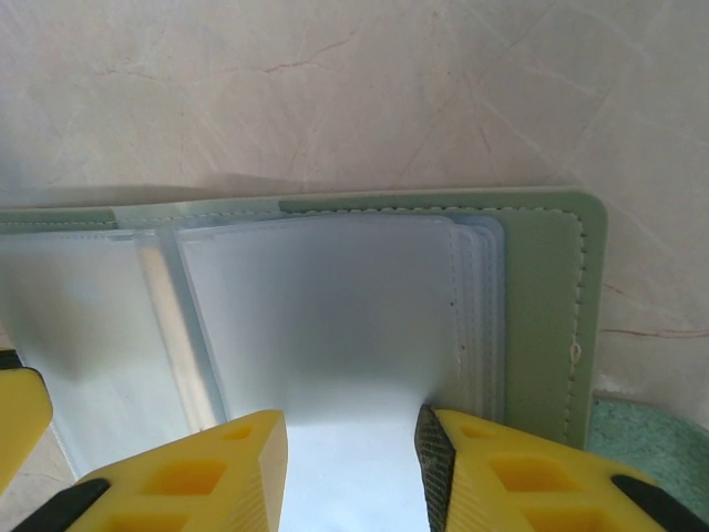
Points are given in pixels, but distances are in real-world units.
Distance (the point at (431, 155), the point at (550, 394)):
1.9 in.
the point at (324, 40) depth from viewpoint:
3.0 in.
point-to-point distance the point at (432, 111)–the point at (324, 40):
0.9 in.
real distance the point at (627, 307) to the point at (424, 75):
2.1 in.
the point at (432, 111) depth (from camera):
2.9 in.
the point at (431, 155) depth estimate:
3.0 in.
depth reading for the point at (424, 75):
2.9 in.
